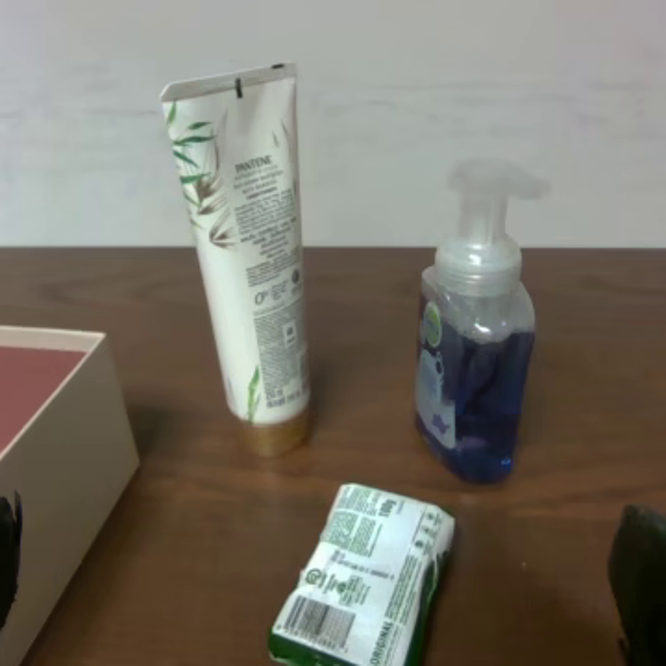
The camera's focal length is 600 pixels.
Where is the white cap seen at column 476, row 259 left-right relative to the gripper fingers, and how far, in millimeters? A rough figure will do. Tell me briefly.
About 77 mm to the right, I think.

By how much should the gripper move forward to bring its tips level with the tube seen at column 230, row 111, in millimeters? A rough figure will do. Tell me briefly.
Around 214 mm to go.

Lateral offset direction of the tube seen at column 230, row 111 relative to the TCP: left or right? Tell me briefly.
Left.

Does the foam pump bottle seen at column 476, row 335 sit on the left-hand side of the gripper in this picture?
no

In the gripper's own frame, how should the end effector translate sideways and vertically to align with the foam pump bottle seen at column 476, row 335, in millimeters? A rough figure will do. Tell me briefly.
It's 77 mm to the right and 50 mm down.

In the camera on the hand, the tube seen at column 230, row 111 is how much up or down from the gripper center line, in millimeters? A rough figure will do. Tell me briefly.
About 49 mm up.

